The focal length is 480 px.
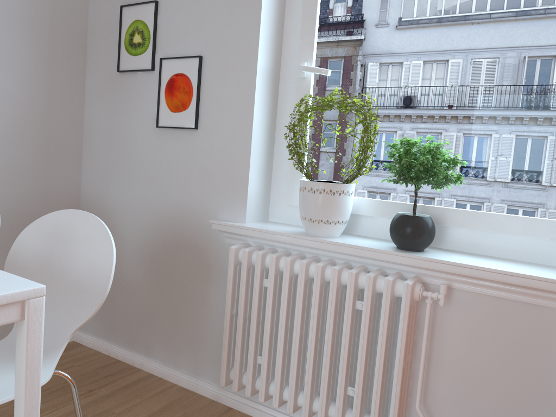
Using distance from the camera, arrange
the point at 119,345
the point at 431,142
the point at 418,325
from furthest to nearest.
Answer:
the point at 119,345 > the point at 431,142 > the point at 418,325

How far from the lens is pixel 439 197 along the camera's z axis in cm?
177

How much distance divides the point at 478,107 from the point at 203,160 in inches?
44.5

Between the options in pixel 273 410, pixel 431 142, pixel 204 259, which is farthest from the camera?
pixel 204 259

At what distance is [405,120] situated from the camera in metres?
1.83

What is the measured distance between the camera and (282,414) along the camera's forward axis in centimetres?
196

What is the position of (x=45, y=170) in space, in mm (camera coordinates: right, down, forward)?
(-1100, -164, 2432)

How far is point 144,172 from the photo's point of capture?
2.35 m

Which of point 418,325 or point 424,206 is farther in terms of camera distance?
point 424,206

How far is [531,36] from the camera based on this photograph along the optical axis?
62.8 inches

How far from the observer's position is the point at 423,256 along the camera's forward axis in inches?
62.3

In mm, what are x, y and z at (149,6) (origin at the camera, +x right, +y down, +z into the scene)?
(-543, -934, 2282)

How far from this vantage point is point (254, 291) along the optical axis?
1.86 metres

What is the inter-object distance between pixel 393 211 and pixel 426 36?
660 millimetres

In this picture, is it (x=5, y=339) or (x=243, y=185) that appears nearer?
(x=5, y=339)

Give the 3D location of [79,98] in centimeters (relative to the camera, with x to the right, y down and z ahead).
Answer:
(-97, -56, 255)

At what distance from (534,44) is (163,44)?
1530mm

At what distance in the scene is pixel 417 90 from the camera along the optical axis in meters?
1.80

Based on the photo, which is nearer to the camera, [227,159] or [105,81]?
[227,159]

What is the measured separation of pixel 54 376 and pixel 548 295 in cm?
206

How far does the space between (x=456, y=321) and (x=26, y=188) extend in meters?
2.01

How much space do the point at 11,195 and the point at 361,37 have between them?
1751 millimetres

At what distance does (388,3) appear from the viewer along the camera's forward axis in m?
1.85
